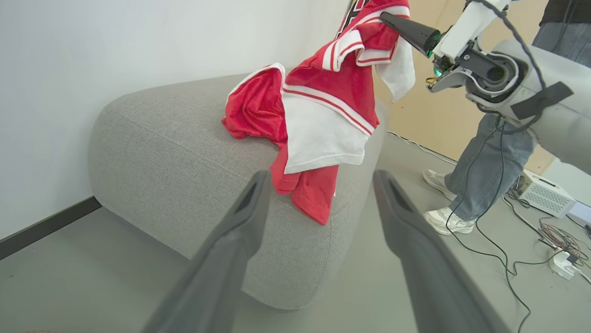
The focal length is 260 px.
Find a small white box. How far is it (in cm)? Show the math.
Position in the image: (546, 195)
Edge pixels: (538, 209), (552, 181)
Size in the image = √((552 − 538)² + (209 − 181)²) = 31 px
True size ≈ 18.3 cm
Depth = focal length × true size / size in the image = 260 × 18.3 / 31 = 153.5 cm
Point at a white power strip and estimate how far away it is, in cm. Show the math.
Position in the image: (561, 264)
Edge pixels: (554, 255), (573, 275)
Size in the image = √((573 − 554)² + (275 − 255)²) = 28 px
True size ≈ 10.2 cm
Depth = focal length × true size / size in the image = 260 × 10.2 / 28 = 94.7 cm
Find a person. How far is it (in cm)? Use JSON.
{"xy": [495, 154], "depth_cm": 93.9}
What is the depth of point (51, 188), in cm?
49.4
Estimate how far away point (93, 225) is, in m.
0.58
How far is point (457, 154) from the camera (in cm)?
169.5
